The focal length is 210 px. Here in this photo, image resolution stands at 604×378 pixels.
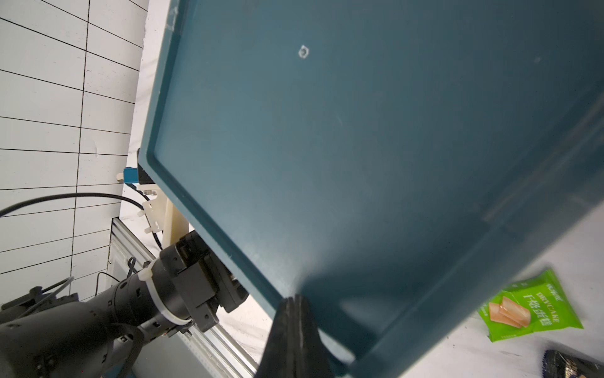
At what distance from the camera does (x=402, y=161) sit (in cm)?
7.1

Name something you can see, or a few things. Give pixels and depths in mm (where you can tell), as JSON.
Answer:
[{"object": "black packet", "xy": [575, 366]}, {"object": "green packet", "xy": [529, 305], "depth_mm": 208}]

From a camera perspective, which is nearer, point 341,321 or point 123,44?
point 341,321

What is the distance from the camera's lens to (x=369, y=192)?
0.257ft

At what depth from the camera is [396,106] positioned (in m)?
0.071

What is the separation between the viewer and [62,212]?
0.538 meters

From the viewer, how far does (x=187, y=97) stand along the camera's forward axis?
125mm

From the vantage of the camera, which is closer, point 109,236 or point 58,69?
point 58,69

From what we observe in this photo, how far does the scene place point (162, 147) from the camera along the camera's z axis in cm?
13.9

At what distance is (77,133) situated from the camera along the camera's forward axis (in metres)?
0.508

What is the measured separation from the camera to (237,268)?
108 mm

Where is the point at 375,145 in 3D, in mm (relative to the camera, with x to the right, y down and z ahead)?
(29, -15, 76)

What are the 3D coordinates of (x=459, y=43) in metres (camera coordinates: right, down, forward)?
(0.047, -0.039, 0.061)

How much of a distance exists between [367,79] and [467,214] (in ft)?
0.171

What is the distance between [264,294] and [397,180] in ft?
0.249

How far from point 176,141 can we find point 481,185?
0.148 m

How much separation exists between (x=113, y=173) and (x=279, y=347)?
0.737 meters

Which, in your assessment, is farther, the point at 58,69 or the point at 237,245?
the point at 58,69
